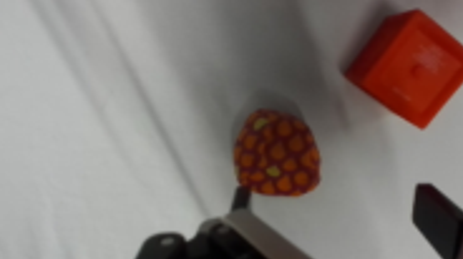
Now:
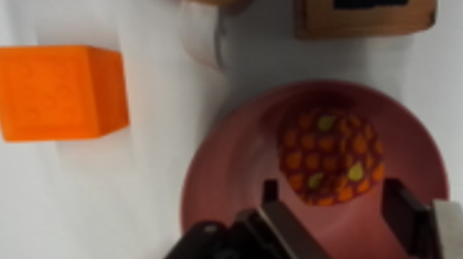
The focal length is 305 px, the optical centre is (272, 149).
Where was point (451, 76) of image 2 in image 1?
out of view
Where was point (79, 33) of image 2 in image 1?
out of view
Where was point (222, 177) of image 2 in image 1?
out of view
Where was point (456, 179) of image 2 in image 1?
out of view
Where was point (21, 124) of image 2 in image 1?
out of view
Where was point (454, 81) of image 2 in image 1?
out of view
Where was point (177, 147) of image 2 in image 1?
out of view
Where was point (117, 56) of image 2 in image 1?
out of view
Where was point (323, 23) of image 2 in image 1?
out of view
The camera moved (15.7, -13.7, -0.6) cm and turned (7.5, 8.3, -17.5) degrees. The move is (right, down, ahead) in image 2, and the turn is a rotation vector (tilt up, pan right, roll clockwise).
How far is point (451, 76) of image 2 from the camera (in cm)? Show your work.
In image 1: out of view, so can't triangulate
Depth ~ 24.3 cm
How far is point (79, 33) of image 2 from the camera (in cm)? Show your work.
In image 1: out of view, so can't triangulate
Depth ~ 21.6 cm
